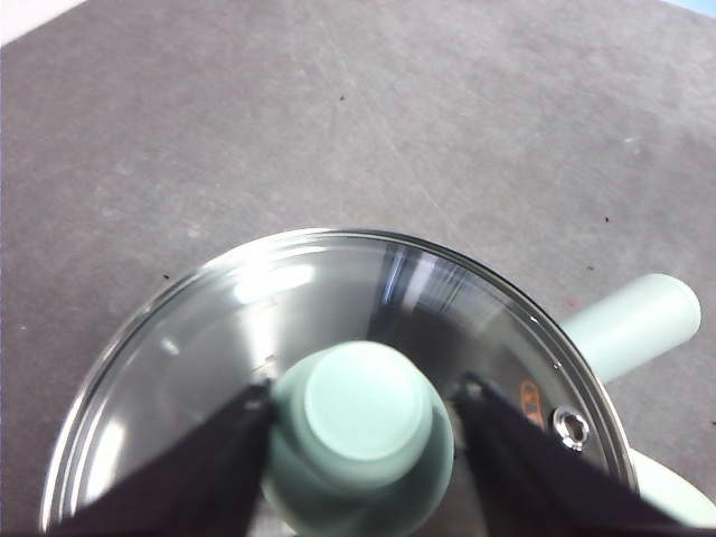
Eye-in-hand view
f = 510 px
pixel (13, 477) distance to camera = 0.26m
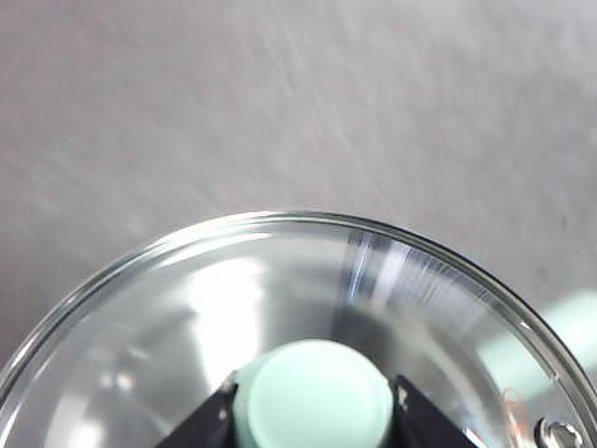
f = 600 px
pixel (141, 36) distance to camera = 0.53m
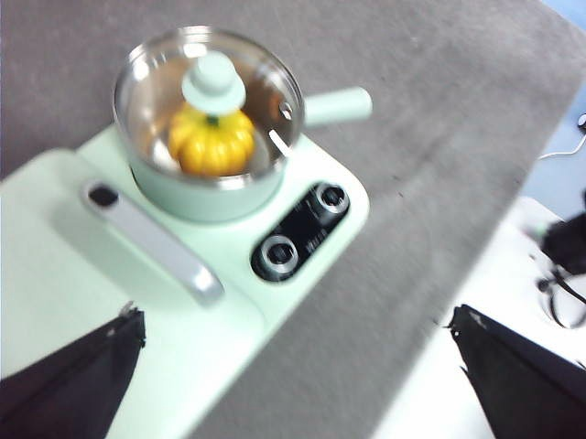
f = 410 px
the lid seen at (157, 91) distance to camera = 0.36m
